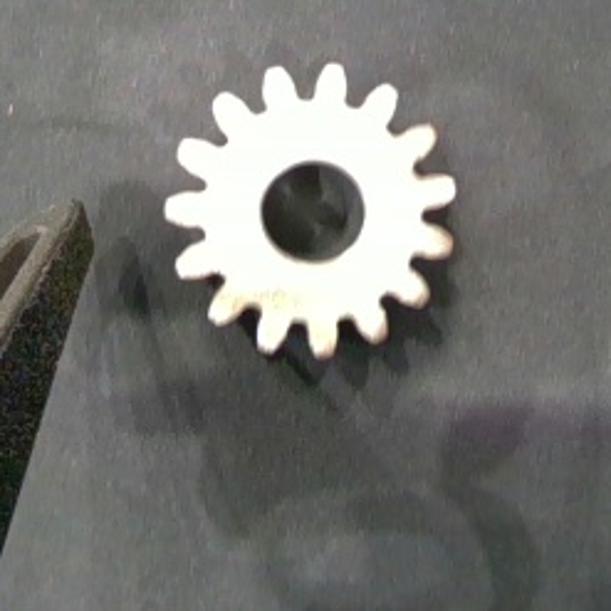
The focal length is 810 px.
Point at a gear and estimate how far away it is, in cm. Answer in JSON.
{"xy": [303, 290], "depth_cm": 11.8}
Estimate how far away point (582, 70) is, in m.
0.146
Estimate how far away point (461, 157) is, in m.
0.144
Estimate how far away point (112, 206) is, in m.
0.138
